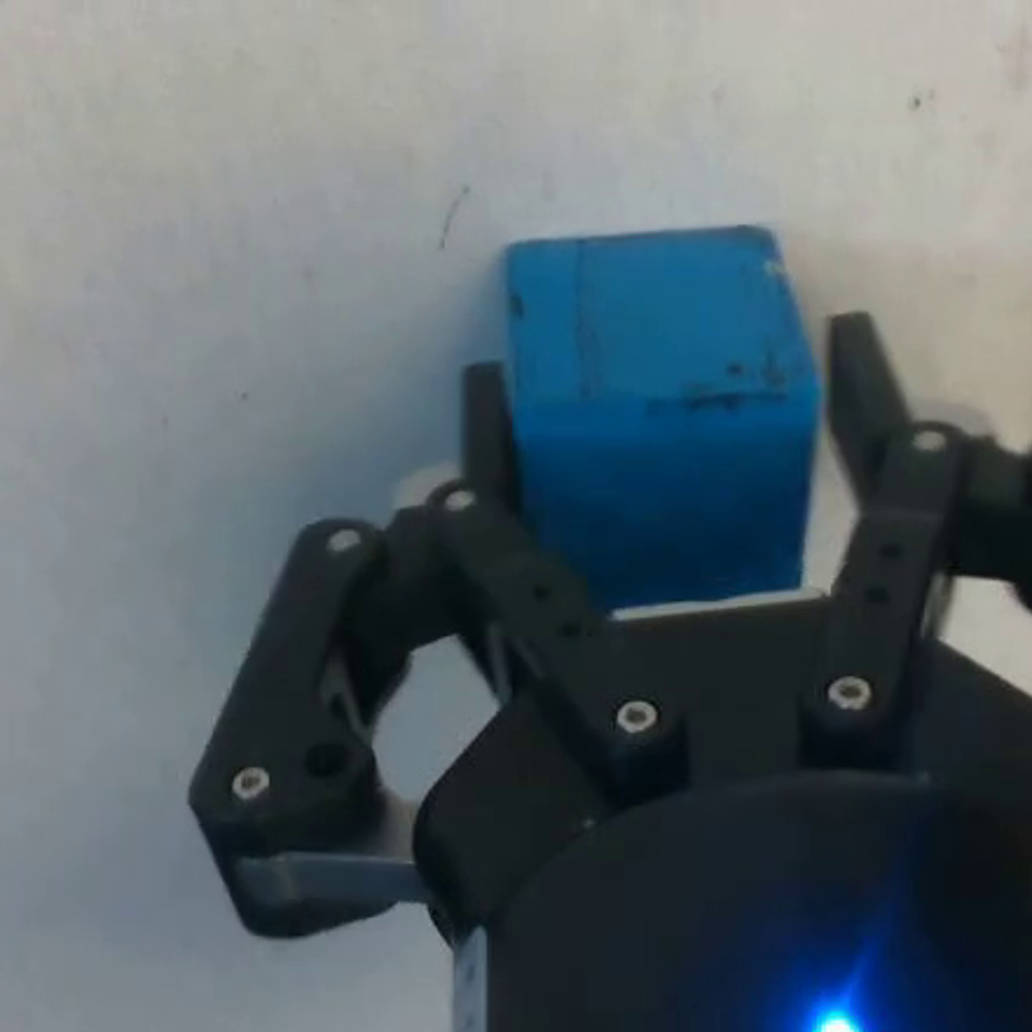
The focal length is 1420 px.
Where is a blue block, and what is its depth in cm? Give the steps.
Location: (658, 363)
Edges: (516, 428), (817, 407)
Span in pixels = sqrt((817 - 516)**2 + (428 - 407)**2) = 302 px
Physical span ~ 4.7 cm
Distance = focal length * physical span / span in pixels = 1420 * 4.7 / 302 = 22.1 cm
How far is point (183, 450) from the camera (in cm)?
29.4
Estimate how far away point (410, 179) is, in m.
0.25
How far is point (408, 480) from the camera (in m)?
0.30
